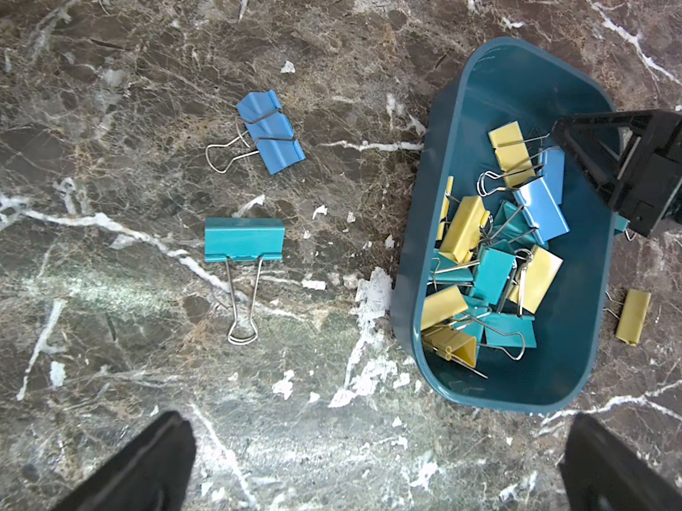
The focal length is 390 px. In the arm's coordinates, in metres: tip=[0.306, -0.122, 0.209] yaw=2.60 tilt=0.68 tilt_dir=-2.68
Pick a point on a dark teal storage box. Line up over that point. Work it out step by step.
Dark teal storage box: pixel (512, 82)
Going straight down, the gripper lands at: (264, 315)
Gap right in the image ~ 0.192 m
Gap up in the image ~ 0.173 m
Image right, in the arm's axes = (cos(yaw), sin(yaw)) = (cos(2.60), sin(2.60)) = (-0.857, 0.516)
Image up, in the arm's axes = (-sin(yaw), cos(yaw)) = (-0.516, -0.857)
Move = gap right * image right + gap up * image up = 0.192 * (-0.857, 0.516) + 0.173 * (-0.516, -0.857) = (-0.254, -0.049) m
Goal = tip + move = (0.306, -0.122) + (-0.254, -0.049) = (0.052, -0.171) m
Distance to move = sqrt((-0.254)**2 + (-0.049)**2) = 0.259 m
Lined up before moving (within 0.02 m)? 0.259 >= 0.02, so no
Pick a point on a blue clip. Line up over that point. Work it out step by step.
Blue clip: pixel (532, 196)
Going straight down, the gripper lands at: (264, 315)
Gap right in the image ~ 0.213 m
Gap up in the image ~ 0.084 m
Image right, in the arm's axes = (cos(yaw), sin(yaw)) = (cos(2.60), sin(2.60)) = (-0.857, 0.516)
Image up, in the arm's axes = (-sin(yaw), cos(yaw)) = (-0.516, -0.857)
Move = gap right * image right + gap up * image up = 0.213 * (-0.857, 0.516) + 0.084 * (-0.516, -0.857) = (-0.226, 0.038) m
Goal = tip + move = (0.306, -0.122) + (-0.226, 0.038) = (0.080, -0.084) m
Distance to move = sqrt((-0.226)**2 + 0.038**2) = 0.229 m
Lined up before moving (within 0.02 m)? 0.229 >= 0.02, so no
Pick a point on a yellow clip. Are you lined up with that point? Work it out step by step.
Yellow clip: pixel (544, 265)
Going straight down, the gripper lands at: (264, 315)
Gap right in the image ~ 0.229 m
Gap up in the image ~ 0.029 m
Image right, in the arm's axes = (cos(yaw), sin(yaw)) = (cos(2.60), sin(2.60)) = (-0.857, 0.516)
Image up, in the arm's axes = (-sin(yaw), cos(yaw)) = (-0.516, -0.857)
Move = gap right * image right + gap up * image up = 0.229 * (-0.857, 0.516) + 0.029 * (-0.516, -0.857) = (-0.211, 0.093) m
Goal = tip + move = (0.306, -0.122) + (-0.211, 0.093) = (0.095, -0.029) m
Distance to move = sqrt((-0.211)**2 + 0.093**2) = 0.231 m
Lined up (within 0.02 m)? 0.231 >= 0.02, so no
